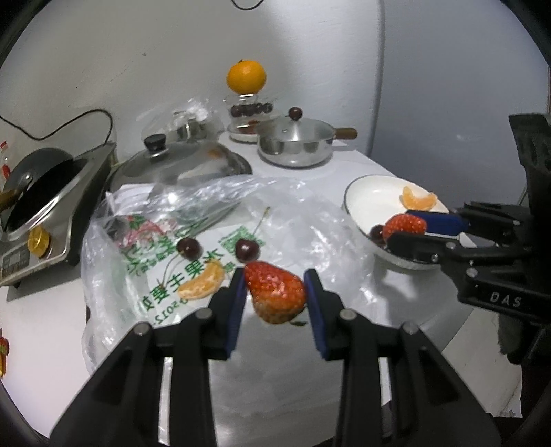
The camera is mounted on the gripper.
Find the distance between the point at x=212, y=72 and the camera.
(A) 0.753 m
(B) 0.290 m
(C) 1.213 m
(D) 0.468 m
Answer: D
Find the distance between the point at x=125, y=349 and the camera.
(A) 0.077 m
(B) 0.050 m
Answer: B
Give me the depth of the point at x=186, y=109.
(A) 0.418 m
(B) 0.674 m
Answer: A
Give me the range from the camera to the point at x=347, y=129.
(A) 0.419 m
(B) 0.204 m
(C) 0.099 m
(D) 0.048 m
Answer: A
What's the distance to the point at x=121, y=141 from the camera position?
(A) 0.471 m
(B) 0.220 m
Answer: A
